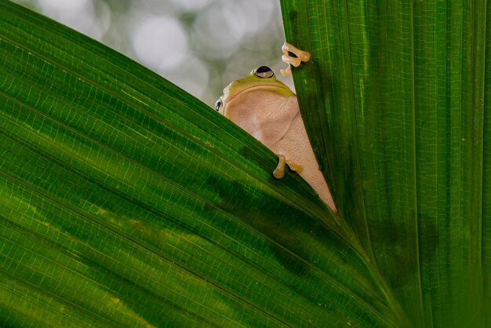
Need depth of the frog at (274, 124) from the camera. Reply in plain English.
Looks like 30.1cm.
